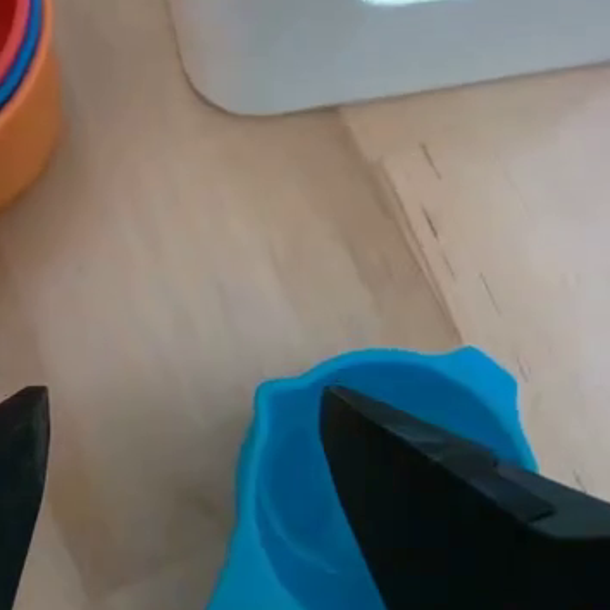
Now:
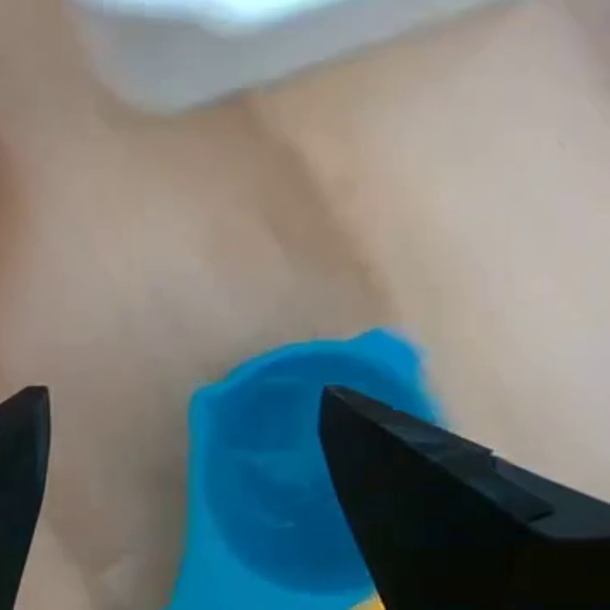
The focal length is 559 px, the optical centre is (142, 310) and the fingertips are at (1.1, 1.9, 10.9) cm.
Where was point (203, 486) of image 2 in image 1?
[255, 492]
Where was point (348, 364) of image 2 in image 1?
[436, 381]
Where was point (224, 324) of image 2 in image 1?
[285, 332]
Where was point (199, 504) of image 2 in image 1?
[249, 511]
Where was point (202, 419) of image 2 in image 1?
[266, 416]
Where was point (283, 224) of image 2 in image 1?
[359, 242]
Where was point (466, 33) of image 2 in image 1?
[569, 89]
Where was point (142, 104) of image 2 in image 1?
[228, 106]
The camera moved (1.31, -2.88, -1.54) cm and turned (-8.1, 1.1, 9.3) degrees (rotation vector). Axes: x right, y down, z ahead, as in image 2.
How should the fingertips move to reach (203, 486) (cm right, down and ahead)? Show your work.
Match in image 1: (255, 492)
Lens distortion: small
With the camera's turn undone = (255, 492) rotated by (8.1, -1.1, -9.3) degrees = (261, 389)
Shift in y = 389 - 486 = -97 px
Pixels from centre = 389 - 310 = 79 px
Depth = (focal length * move down - pixels from centre * move ahead) / shift = (559 * (-2.88) - 79 * (-1.54)) / (-97) = (-1609.92 - (-121.66)) / (-97) = -1488.26 / (-97) = 15.3 cm
Right of the camera = (x - centre x) * depth / focal length = (203 - 142) * 15.3 / 559 = 1.7 cm
Down from the camera = (y - centre y) * depth / focal length = (486 - 310) * 15.3 / 559 = 4.8 cm
From the fingertips = (right, down, depth) - fingertips = (1.7, 4.8, 15.3) - (1.1, 1.9, 10.9) = (0.6, 2.9, 4.4) cm
Between the fingers? no
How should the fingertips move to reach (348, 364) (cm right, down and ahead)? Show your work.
Match in image 1: (436, 381)
Lens distortion: small
With the camera's turn undone = (436, 381) rotated by (8.1, -1.1, -9.3) degrees = (423, 255)
Shift in y = 255 - 364 = -109 px
Pixels from centre = 255 - 310 = -55 px
Depth = (focal length * move down - pixels from centre * move ahead) / shift = (559 * (-2.88) - (-55) * (-1.54)) / (-109) = (-1609.92 - 84.7) / (-109) = -1694.62 / (-109) = 15.5 cm
Right of the camera = (x - centre x) * depth / focal length = (348 - 142) * 15.5 / 559 = 5.7 cm
Down from the camera = (y - centre y) * depth / focal length = (364 - 310) * 15.5 / 559 = 1.5 cm
From the fingertips = (right, down, depth) - fingertips = (5.7, 1.5, 15.5) - (1.1, 1.9, 10.9) = (4.6, -0.4, 4.6) cm
Between the fingers? no
